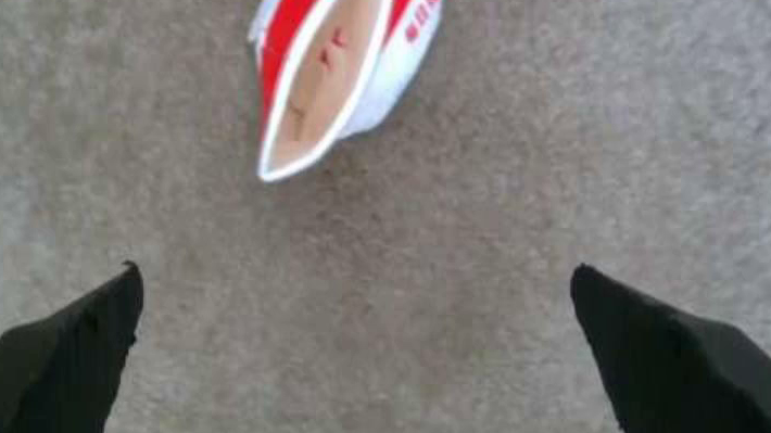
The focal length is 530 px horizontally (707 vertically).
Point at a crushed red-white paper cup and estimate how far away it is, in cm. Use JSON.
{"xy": [346, 21], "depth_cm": 17.3}
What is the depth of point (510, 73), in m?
0.27
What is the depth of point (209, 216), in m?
0.28
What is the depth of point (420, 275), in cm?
27.7
